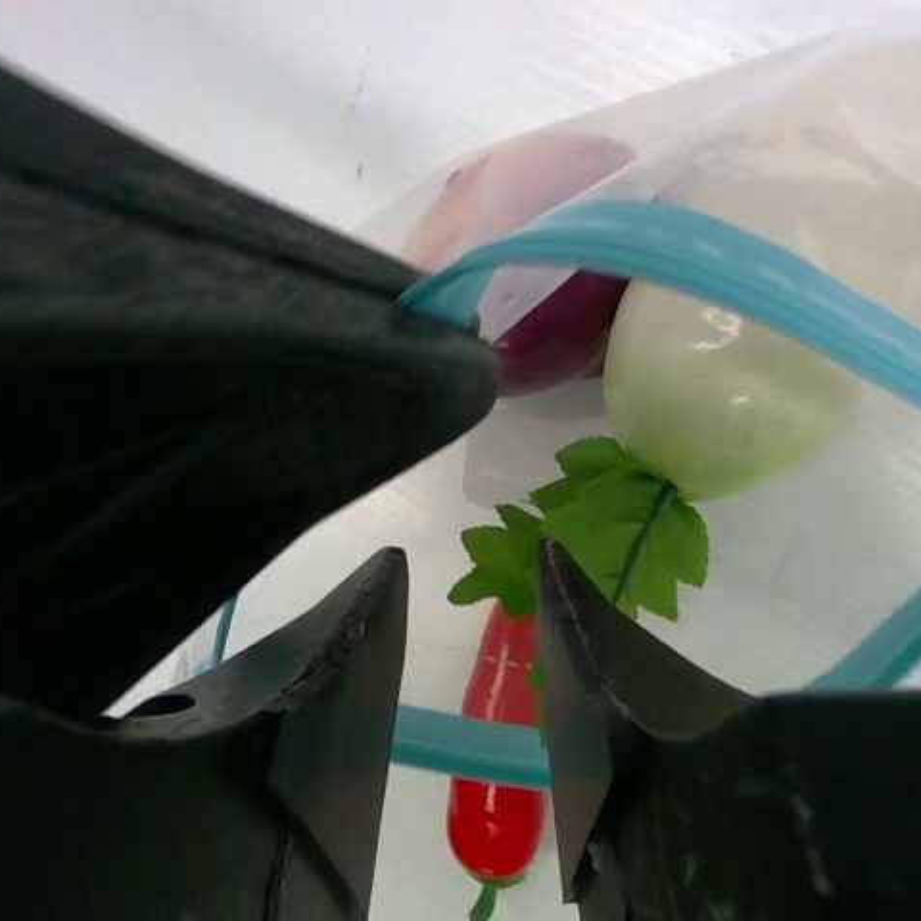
**Question:** i need to know: does the white egg-shaped vegetable go farther from the camera or closer to the camera when it's moved to the red chili?
**Answer:** Farther

**Question:** The white egg-shaped vegetable: move left or right to align with the gripper?
**Answer:** Left

**Question:** Moving the white egg-shaped vegetable toward the red chili: is that a move to the left or to the right in this view?
**Answer:** Left

**Question:** can you tell me if the red chili is down or up from the white egg-shaped vegetable in the picture?
**Answer:** Down

